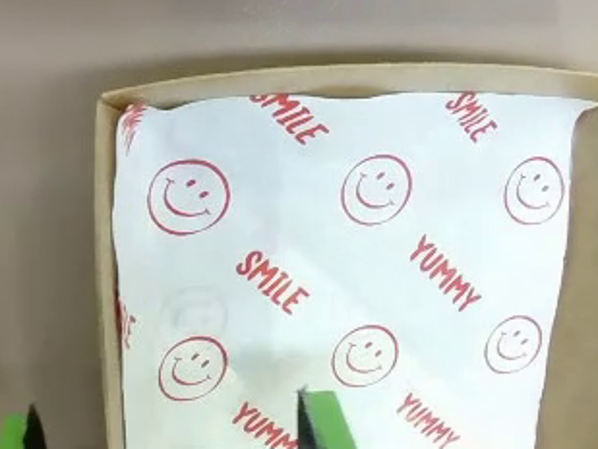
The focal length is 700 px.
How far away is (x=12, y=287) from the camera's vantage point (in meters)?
0.151

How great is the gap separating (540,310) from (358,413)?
5.8 cm

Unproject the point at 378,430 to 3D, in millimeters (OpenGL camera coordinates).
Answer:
(23, -56, -187)

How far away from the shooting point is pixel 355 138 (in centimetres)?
16.0

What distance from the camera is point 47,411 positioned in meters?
0.162

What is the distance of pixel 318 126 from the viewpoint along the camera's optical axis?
0.157 m

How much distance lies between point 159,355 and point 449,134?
8.7 cm

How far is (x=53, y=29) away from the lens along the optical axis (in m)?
0.138

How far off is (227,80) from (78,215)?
0.046m

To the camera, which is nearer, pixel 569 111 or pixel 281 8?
pixel 281 8

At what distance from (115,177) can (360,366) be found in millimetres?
80

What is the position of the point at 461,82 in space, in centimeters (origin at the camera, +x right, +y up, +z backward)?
(3.7, 3.1, -15.3)

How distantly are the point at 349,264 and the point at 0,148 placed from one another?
86mm

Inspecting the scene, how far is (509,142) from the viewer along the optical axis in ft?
0.562

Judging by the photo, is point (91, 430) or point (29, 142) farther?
point (91, 430)

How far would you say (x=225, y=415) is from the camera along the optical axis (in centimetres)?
17.4

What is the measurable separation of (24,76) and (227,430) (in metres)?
0.101

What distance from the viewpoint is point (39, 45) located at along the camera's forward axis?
0.453 feet

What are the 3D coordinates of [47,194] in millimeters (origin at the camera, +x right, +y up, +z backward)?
(-55, 7, -147)

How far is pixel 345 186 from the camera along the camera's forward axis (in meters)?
0.164
